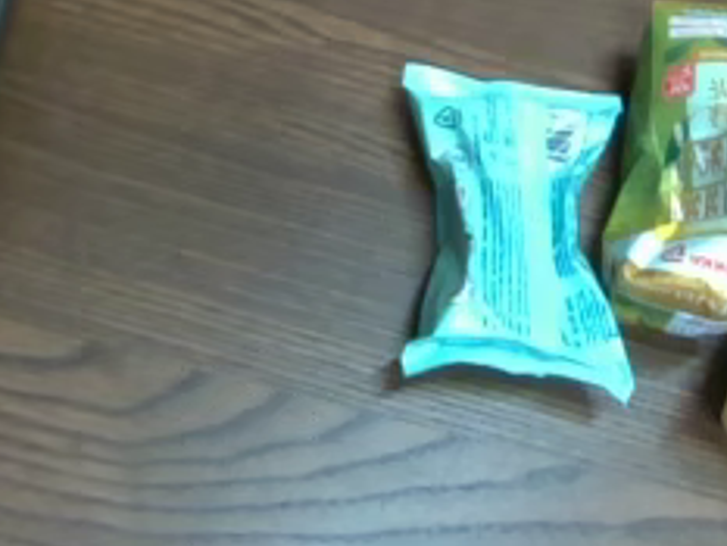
Query: Would you say point [73, 319] lies more than 200 millimeters from where the camera is?
a) Yes b) No
Result: a
Query: From this vantage point, how far off is point [335, 157]?
a) 663 millimeters b) 1085 millimeters c) 406 millimeters
Result: c
Query: Camera-to-point [444, 82] range?
a) 401 millimeters b) 238 millimeters c) 83 millimeters d) 141 millimeters
Result: a
